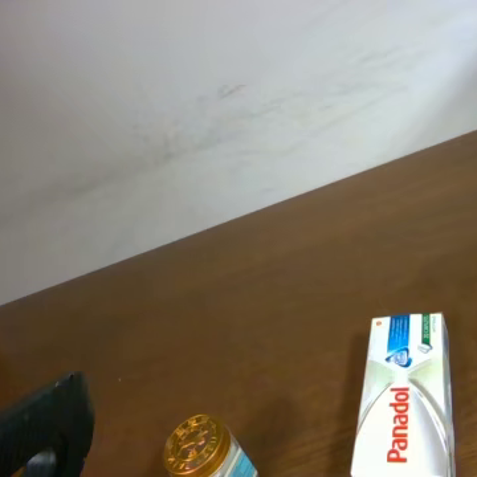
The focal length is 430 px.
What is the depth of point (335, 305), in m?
0.39
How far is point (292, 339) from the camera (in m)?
0.37
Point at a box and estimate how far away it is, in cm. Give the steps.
Location: (403, 436)
Opposite edges: (362, 394), (449, 394)
Span in the image = 449 − 362 = 87 px
Real span ≈ 5.1 cm
Depth = focal length × real span / span in the image = 430 × 5.1 / 87 = 25.2 cm
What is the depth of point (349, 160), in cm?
61.5
